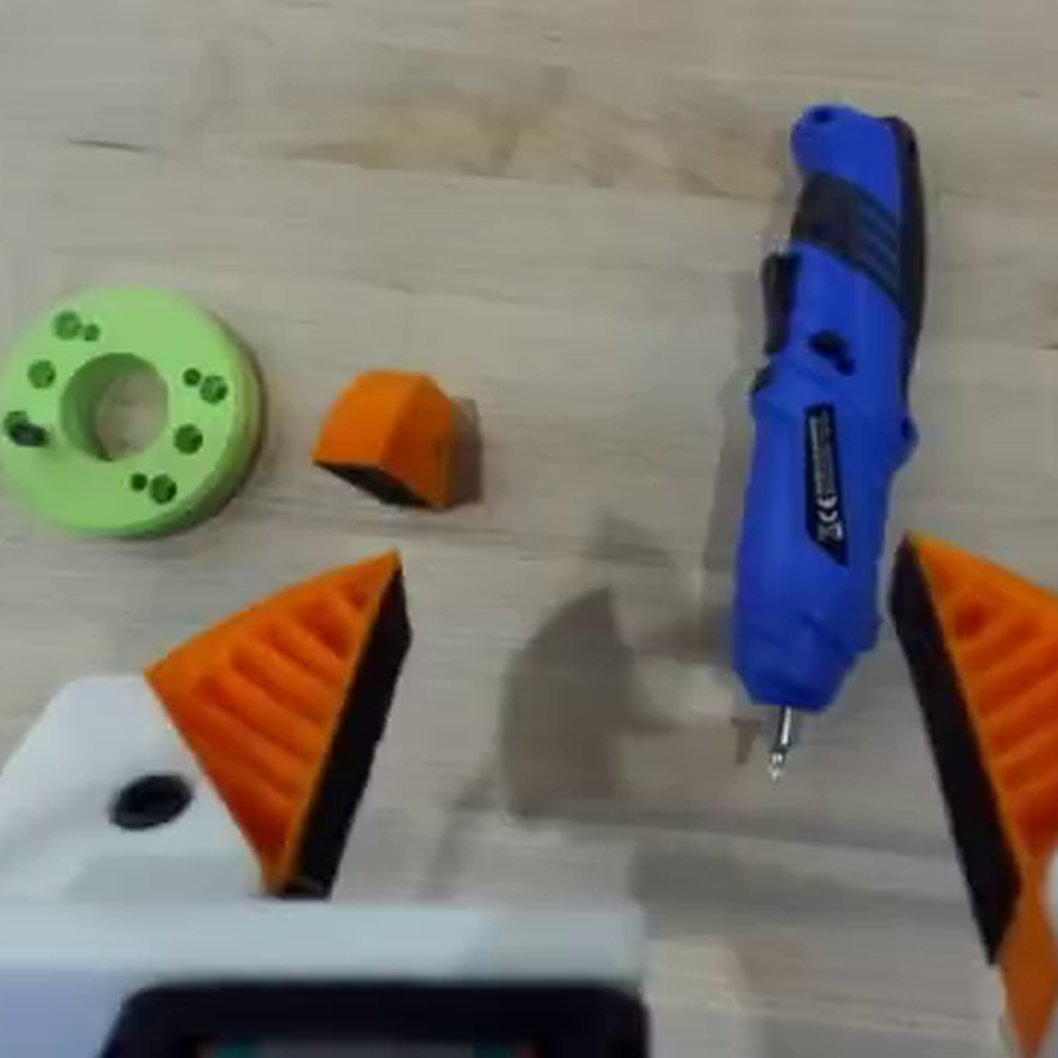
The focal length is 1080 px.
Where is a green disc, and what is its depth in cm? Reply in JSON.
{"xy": [121, 333], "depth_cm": 37.6}
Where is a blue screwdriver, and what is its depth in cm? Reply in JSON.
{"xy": [844, 277], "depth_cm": 35.5}
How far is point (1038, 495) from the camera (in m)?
0.382
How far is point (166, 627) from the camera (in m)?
0.382
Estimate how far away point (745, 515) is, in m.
0.351
